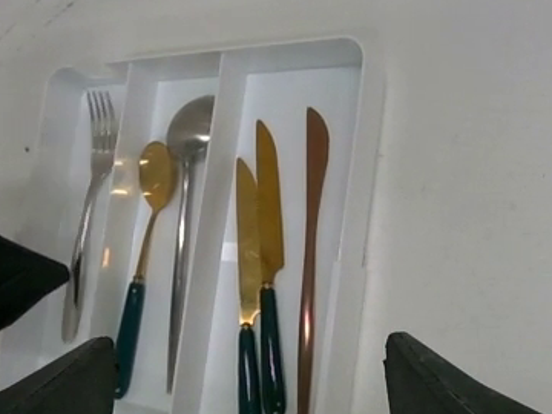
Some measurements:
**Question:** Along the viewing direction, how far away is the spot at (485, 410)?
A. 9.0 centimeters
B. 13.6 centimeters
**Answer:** A. 9.0 centimeters

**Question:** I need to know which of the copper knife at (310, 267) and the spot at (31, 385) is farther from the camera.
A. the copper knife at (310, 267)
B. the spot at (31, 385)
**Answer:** A. the copper knife at (310, 267)

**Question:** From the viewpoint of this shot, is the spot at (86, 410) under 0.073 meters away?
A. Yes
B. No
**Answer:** B. No

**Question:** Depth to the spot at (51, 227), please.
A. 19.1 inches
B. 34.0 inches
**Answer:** A. 19.1 inches

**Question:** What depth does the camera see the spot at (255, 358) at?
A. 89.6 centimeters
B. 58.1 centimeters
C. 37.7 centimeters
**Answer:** C. 37.7 centimeters

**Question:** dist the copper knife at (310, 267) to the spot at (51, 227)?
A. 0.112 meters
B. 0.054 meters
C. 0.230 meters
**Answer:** C. 0.230 meters

